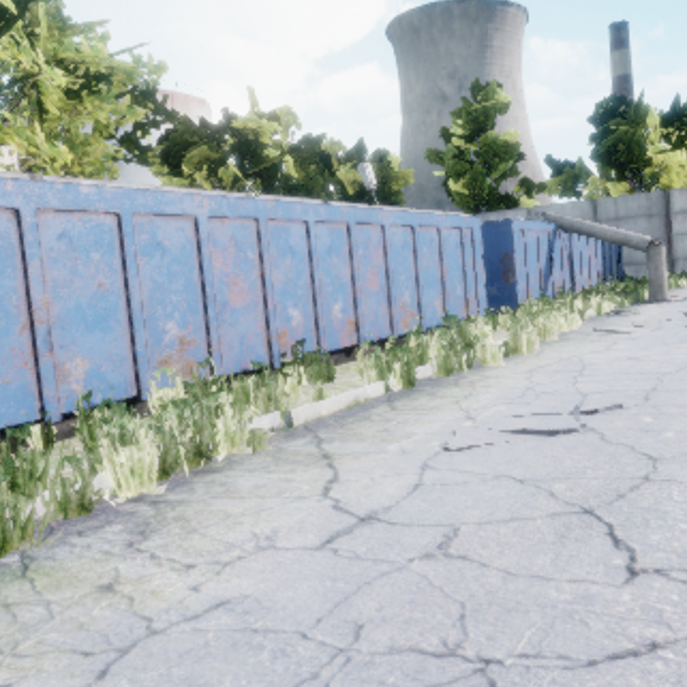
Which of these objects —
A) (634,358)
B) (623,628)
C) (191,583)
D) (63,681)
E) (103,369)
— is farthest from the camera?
(634,358)

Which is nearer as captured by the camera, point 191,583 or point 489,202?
point 191,583

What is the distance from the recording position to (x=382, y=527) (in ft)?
11.2

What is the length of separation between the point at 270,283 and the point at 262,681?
262 inches

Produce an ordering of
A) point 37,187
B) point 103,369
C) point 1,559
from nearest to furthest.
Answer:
point 1,559
point 37,187
point 103,369

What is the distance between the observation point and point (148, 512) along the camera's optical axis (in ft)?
13.5

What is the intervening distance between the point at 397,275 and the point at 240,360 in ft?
12.9

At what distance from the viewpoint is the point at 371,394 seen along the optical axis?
6.98 metres

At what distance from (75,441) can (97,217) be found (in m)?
2.09

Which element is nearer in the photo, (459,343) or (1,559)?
(1,559)

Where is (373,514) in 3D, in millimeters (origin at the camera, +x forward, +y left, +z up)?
(3625, -172, -895)

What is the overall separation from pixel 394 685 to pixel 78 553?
2074 millimetres

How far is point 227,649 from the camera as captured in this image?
8.06 ft

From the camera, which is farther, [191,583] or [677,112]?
[677,112]

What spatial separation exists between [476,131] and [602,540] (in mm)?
31314

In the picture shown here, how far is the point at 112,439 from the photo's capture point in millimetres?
4610

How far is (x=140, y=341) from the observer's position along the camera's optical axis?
7.00m

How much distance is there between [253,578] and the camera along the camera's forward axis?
3.01 meters

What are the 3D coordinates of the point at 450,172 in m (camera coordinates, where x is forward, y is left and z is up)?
(31.19, -5.05, 7.97)

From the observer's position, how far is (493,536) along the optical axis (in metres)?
3.15

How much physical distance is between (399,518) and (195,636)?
4.13 feet

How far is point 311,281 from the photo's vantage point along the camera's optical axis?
9350mm

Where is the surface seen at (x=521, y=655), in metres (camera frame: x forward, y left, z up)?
(2.17, -0.57, -0.99)
